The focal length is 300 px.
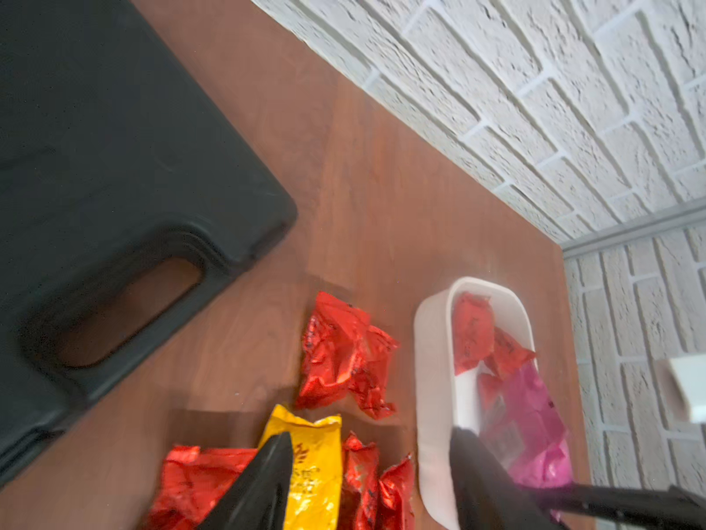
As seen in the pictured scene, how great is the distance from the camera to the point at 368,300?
32.5 centimetres

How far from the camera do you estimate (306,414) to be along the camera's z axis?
0.855 feet

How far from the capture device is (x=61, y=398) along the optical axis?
0.146 meters

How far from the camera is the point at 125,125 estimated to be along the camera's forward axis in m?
0.185

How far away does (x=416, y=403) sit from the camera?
1.050 ft

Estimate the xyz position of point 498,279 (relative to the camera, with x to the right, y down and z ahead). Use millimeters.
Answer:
(246, 24, 481)

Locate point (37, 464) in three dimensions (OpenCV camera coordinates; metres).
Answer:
(-0.178, 0.106, 0.178)

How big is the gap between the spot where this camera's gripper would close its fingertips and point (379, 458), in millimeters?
229

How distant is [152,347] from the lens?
0.182 meters

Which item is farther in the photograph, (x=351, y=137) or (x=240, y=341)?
(x=351, y=137)

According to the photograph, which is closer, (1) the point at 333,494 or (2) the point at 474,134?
(1) the point at 333,494

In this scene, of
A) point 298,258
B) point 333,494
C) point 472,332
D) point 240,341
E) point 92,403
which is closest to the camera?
point 92,403

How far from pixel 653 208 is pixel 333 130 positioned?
64.6cm

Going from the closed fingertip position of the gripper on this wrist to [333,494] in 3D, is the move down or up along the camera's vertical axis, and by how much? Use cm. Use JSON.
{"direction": "down", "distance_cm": 9.8}

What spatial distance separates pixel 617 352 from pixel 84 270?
2.589ft

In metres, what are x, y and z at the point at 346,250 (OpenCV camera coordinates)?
(-0.006, -0.014, 0.327)

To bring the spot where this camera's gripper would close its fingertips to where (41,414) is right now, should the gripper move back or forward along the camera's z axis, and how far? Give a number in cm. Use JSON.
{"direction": "forward", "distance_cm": 4.6}

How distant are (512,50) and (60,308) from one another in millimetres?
484

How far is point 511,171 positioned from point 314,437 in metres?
0.524

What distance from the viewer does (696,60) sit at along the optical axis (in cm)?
33.6

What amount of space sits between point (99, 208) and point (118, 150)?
35 millimetres

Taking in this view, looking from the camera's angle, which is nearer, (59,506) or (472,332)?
(59,506)

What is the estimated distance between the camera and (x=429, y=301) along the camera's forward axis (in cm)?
34.2

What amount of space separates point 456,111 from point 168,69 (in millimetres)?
378

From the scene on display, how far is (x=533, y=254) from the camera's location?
0.574m

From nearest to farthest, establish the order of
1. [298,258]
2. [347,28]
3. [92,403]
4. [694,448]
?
1. [92,403]
2. [298,258]
3. [347,28]
4. [694,448]

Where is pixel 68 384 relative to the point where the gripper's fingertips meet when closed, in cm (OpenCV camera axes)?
(-14.5, 0.2, 6.0)
